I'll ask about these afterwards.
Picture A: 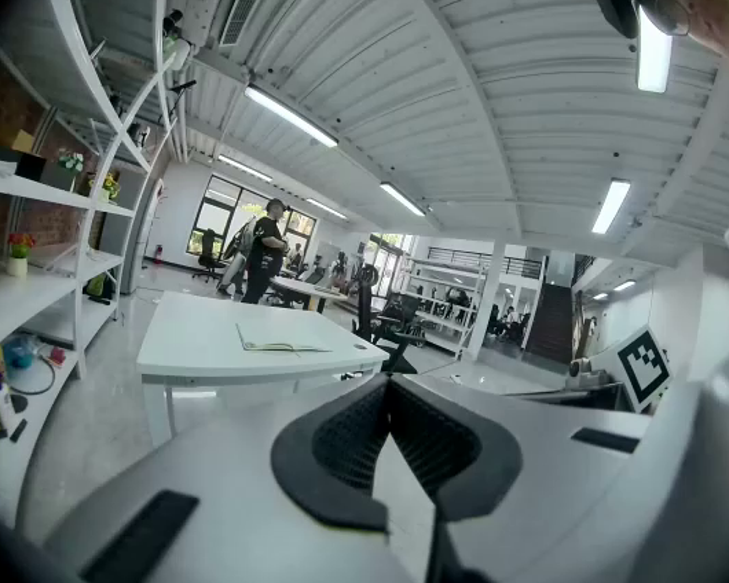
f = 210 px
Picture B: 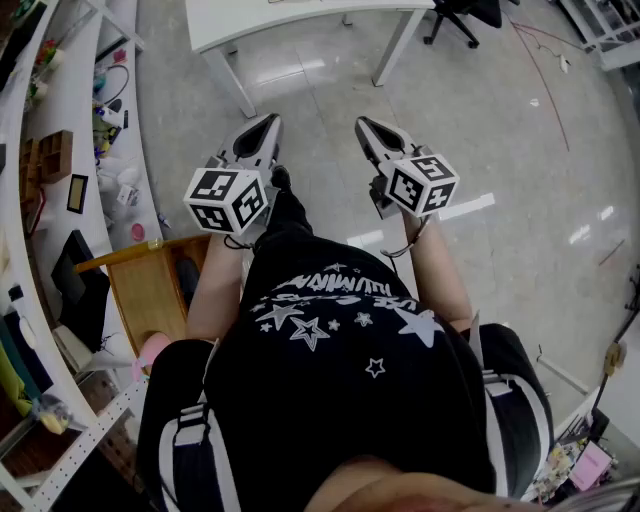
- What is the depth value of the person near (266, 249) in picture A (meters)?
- 2.21 metres
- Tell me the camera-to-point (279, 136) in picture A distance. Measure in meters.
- 2.77 metres
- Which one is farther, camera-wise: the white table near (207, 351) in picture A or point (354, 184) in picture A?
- point (354, 184) in picture A
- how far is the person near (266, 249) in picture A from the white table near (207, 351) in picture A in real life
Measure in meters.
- 1.98 metres
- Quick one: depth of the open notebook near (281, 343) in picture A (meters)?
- 0.68 metres
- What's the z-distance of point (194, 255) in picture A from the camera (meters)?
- 4.52 metres
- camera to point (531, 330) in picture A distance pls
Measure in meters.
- 4.90 metres
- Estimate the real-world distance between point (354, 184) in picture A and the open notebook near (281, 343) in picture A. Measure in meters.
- 4.05 metres
